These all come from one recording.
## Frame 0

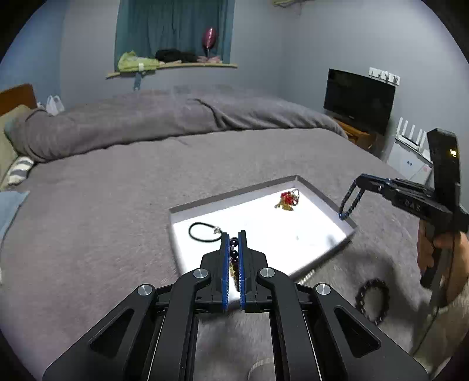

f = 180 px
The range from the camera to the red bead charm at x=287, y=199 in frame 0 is 0.37 m.
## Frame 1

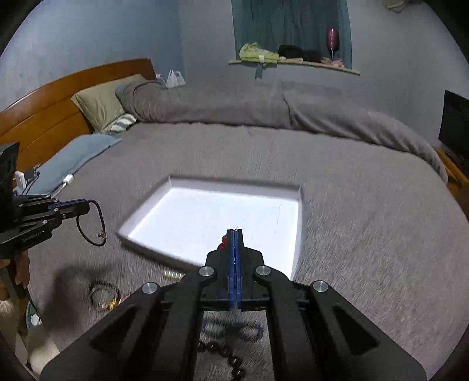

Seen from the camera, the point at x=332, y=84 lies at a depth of 1.62 m.
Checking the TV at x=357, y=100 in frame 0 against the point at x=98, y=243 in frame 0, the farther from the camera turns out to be the TV at x=357, y=100 in frame 0.
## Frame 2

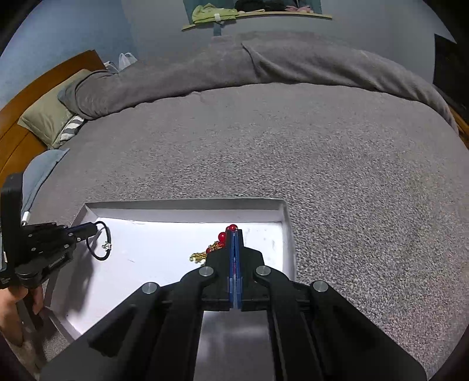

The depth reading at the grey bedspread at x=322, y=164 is 0.21 m.
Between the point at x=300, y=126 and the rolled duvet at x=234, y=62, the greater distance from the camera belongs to the rolled duvet at x=234, y=62.
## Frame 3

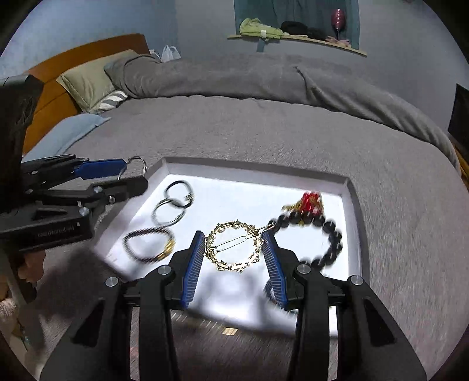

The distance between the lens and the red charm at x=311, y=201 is 0.21 m.
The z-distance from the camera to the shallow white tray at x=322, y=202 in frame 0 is 0.35 m.
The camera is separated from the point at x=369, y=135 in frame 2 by 0.22 m.
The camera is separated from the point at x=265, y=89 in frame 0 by 2.27 m.
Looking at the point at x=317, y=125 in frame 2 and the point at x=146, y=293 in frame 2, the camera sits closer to the point at x=146, y=293 in frame 2.
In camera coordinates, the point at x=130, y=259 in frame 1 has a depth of 0.25 m.
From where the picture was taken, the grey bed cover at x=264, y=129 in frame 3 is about 0.40 m away.
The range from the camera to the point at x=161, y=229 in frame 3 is 0.22 m.
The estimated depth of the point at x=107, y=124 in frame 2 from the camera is 0.54 m.
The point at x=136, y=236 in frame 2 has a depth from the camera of 0.20 m.
